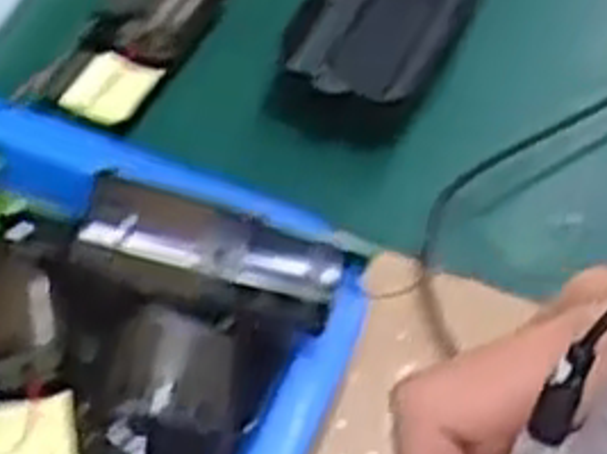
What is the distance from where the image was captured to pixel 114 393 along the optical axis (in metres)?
0.430

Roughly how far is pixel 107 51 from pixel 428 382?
9.50 inches

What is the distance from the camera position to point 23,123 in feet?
1.561

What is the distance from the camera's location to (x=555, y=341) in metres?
0.334

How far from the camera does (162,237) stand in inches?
16.94

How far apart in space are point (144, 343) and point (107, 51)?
0.148 m

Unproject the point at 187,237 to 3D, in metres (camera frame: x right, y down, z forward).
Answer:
(-0.034, 0.003, 0.439)

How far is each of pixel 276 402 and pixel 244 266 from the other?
41 mm

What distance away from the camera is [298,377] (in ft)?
1.407

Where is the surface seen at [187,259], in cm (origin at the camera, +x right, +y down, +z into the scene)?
(-3.3, 0.9, 42.7)

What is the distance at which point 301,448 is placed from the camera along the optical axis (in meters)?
0.428

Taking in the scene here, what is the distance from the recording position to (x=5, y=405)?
0.421 metres

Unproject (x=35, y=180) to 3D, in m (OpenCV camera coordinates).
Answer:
(-0.087, -0.015, 0.478)

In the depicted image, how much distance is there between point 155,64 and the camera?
530 millimetres

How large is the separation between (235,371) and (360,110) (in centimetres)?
11.5

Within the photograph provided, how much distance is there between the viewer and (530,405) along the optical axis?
335 millimetres
